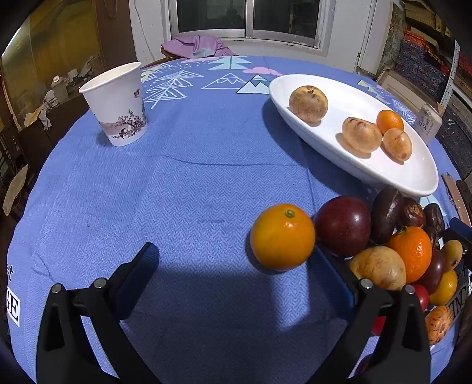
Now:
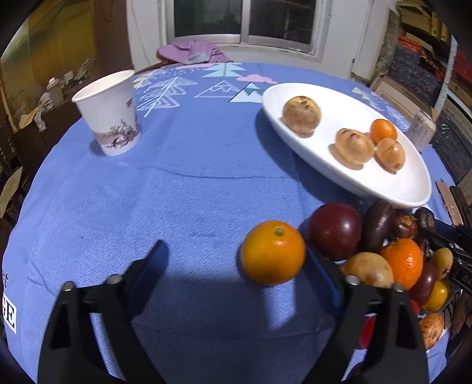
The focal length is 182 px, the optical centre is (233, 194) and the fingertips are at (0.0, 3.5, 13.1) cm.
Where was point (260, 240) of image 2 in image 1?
[270, 223]
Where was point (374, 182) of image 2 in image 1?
[382, 169]
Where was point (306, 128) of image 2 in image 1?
[313, 117]
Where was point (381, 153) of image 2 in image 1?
[388, 143]
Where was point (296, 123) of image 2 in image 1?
[304, 112]
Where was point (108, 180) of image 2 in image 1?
[115, 170]
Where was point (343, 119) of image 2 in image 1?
[350, 110]
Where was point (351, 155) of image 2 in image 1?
[359, 143]
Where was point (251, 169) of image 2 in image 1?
[259, 157]
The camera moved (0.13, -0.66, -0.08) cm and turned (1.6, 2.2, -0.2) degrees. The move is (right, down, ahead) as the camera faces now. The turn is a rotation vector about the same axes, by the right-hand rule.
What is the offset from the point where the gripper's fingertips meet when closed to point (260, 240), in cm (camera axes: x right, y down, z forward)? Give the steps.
Same point in image 1: (270, 223)
Lens distortion: small
With the camera's turn undone = (270, 223) rotated by (-1.6, -2.2, 0.2) degrees = (263, 228)
Parallax in y = 228 − 240 = -12 px
Pixels from centre = 228 − 194 = 34 px
Depth = (focal length × move down − pixels from centre × move ahead) / parallax = (182 × (-0.66) − 34 × (-0.08)) / (-12) = (-120.12 − (-2.72)) / (-12) = -117.4 / (-12) = 9.8 cm
Right of the camera = (x − centre x) × depth / focal length = (260 − 233) × 9.8 / 182 = 1.5 cm
Down from the camera = (y − centre y) × depth / focal length = (240 − 194) × 9.8 / 182 = 2.5 cm
Offset = (right, down, depth) − fingertips = (1.5, 2.5, 9.8) − (0.0, 3.5, 13.1) = (1.5, -1.0, -3.3) cm
Between the fingers? no
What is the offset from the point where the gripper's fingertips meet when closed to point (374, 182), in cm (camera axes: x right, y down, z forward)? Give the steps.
Same point in image 1: (382, 169)
Lens distortion: too large to triangulate
Depth by eye ≈ 15.4 cm
Right of the camera ≈ 15.4 cm
Down from the camera ≈ -1.3 cm
Offset = (right, down, depth) − fingertips = (15.4, -1.3, 15.4) − (0.0, 3.5, 13.1) = (15.4, -4.8, 2.3) cm
Between the fingers? no
